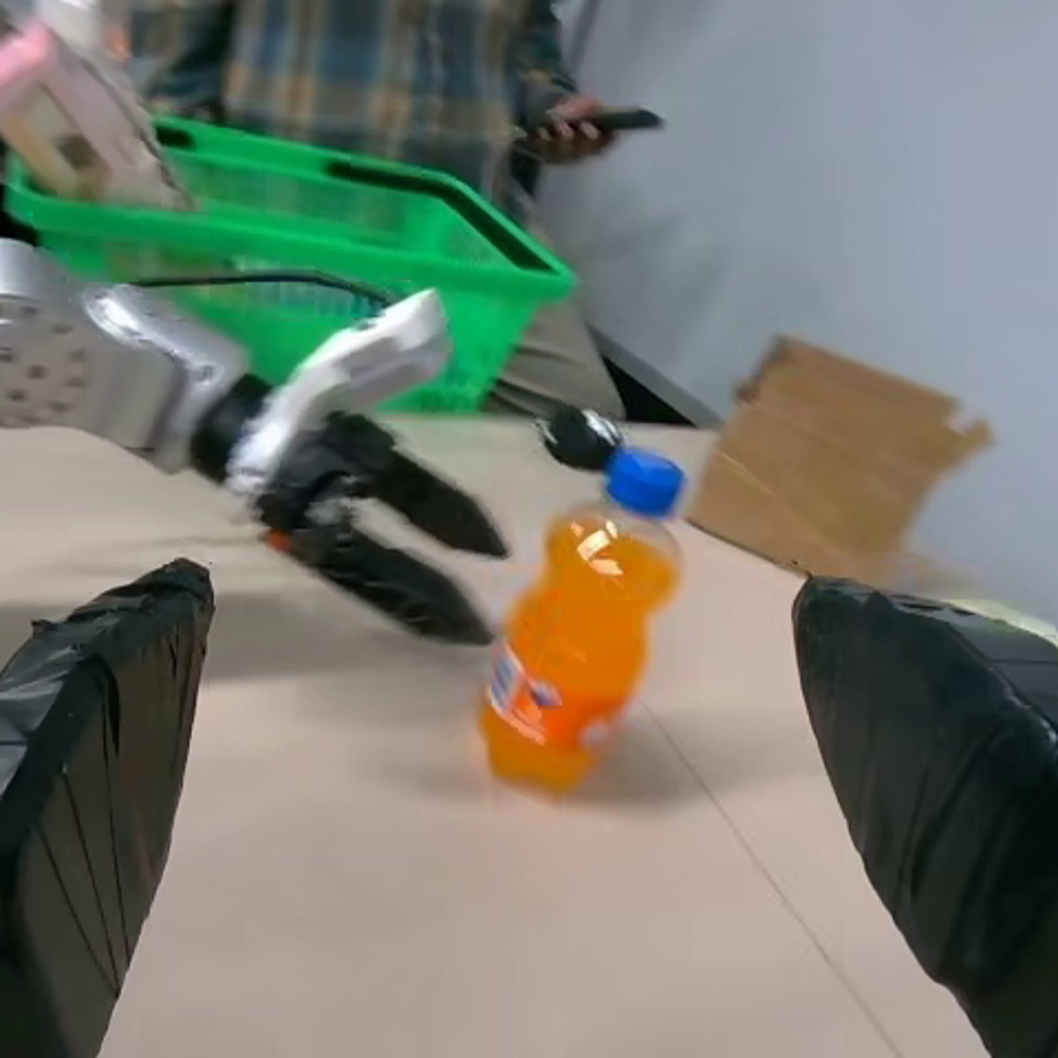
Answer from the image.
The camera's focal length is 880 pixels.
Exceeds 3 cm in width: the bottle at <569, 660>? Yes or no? yes
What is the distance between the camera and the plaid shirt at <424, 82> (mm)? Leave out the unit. 934
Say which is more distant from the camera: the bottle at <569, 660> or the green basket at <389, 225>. green basket
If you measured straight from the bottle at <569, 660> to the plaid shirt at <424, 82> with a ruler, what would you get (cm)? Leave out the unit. 79.9
